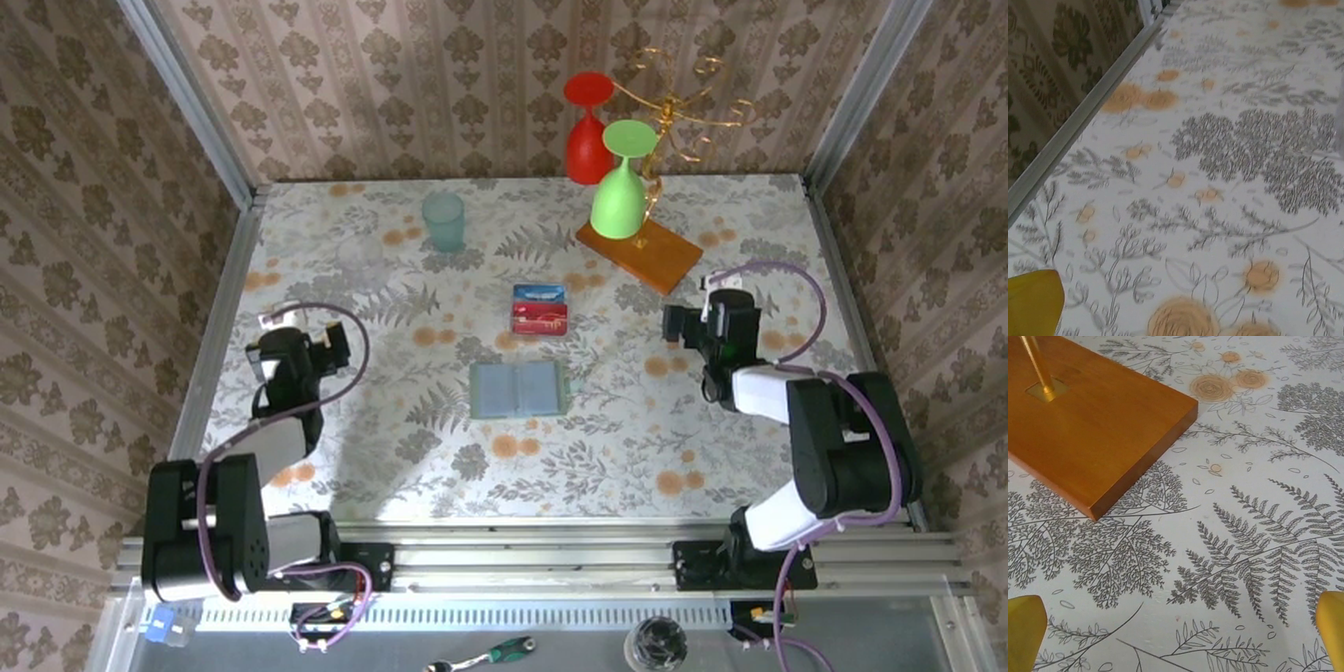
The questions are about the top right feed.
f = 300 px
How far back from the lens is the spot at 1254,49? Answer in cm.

32.4 cm

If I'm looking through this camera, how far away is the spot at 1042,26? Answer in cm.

32.1 cm

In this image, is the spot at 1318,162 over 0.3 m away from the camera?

no

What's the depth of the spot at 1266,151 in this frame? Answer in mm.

234 mm

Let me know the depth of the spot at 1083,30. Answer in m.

0.370 m

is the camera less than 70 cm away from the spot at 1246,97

yes

